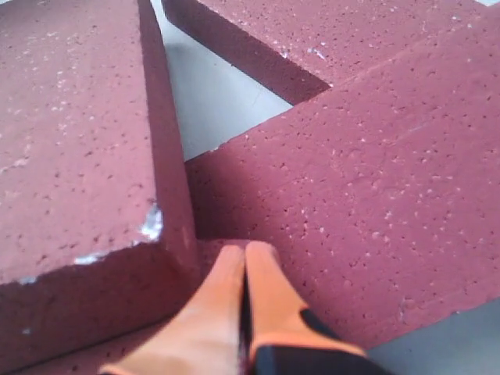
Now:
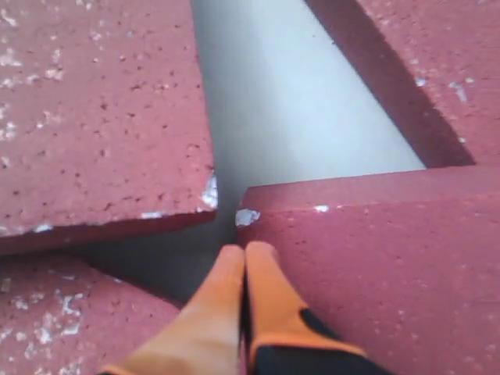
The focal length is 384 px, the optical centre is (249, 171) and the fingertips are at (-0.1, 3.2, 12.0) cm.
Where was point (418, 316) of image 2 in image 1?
[317, 209]
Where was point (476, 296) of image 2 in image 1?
[355, 173]
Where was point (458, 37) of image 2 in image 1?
[303, 18]
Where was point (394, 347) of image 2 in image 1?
[309, 247]
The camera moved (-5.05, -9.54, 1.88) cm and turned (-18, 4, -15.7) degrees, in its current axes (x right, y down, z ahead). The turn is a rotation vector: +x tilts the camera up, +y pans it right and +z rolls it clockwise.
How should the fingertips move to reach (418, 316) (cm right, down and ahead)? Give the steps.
Match in image 1: (317, 209)
Lens distortion: small
Corrected for the turn = (317, 209) rotated by (18, -4, 15.7) degrees = (294, 102)
Parallax in y = 102 − 316 = -214 px
Pixels from centre = 102 − 171 = -69 px
Depth = (focal length × move down − pixels from centre × move ahead) / parallax = (384 × (-9.54) − (-69) × 1.88) / (-214) = (-3663.36 − (-129.72)) / (-214) = -3533.64 / (-214) = 16.5 cm
Right of the camera = (x − centre x) × depth / focal length = (418 − 249) × 16.5 / 384 = 7.3 cm
Down from the camera = (y − centre y) × depth / focal length = (316 − 171) × 16.5 / 384 = 6.2 cm
From the fingertips = (right, down, depth) − fingertips = (7.3, 6.2, 16.5) − (-0.1, 3.2, 12.0) = (7.4, 3.0, 4.5) cm
If I closed now, would that point be between the fingertips? no
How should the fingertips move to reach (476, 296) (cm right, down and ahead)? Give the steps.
Match in image 1: (355, 173)
Lens distortion: small
Corrected for the turn = (355, 173) rotated by (18, -4, 15.7) degrees = (342, 77)
Parallax in y = 77 − 296 = -219 px
Pixels from centre = 77 − 171 = -94 px
Depth = (focal length × move down − pixels from centre × move ahead) / parallax = (384 × (-9.54) − (-94) × 1.88) / (-219) = (-3663.36 − (-176.72)) / (-219) = -3486.64 / (-219) = 15.9 cm
Right of the camera = (x − centre x) × depth / focal length = (476 − 249) × 15.9 / 384 = 9.4 cm
Down from the camera = (y − centre y) × depth / focal length = (296 − 171) × 15.9 / 384 = 5.2 cm
From the fingertips = (right, down, depth) − fingertips = (9.4, 5.2, 15.9) − (-0.1, 3.2, 12.0) = (9.5, 2.0, 3.9) cm
If I closed now, would that point be between the fingertips? no
